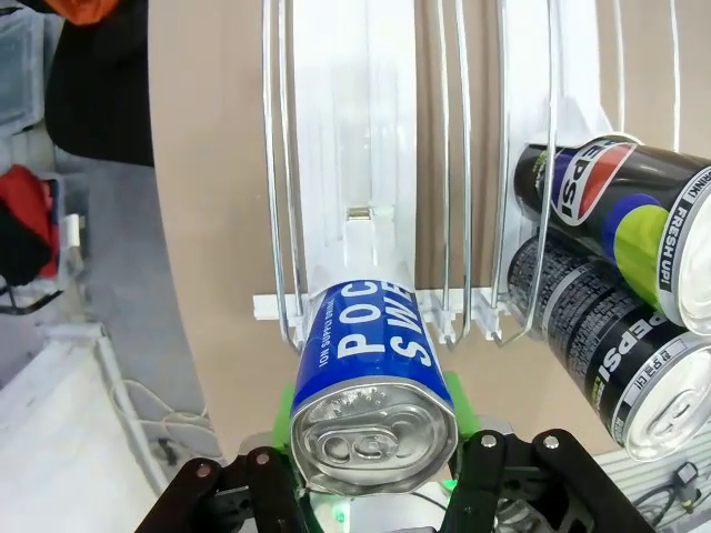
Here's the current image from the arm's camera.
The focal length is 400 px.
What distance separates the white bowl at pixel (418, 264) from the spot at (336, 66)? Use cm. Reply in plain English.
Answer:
I can't tell, because I don't see any white bowl.
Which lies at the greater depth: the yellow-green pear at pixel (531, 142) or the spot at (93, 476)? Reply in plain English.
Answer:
I don't see any yellow-green pear in this image.
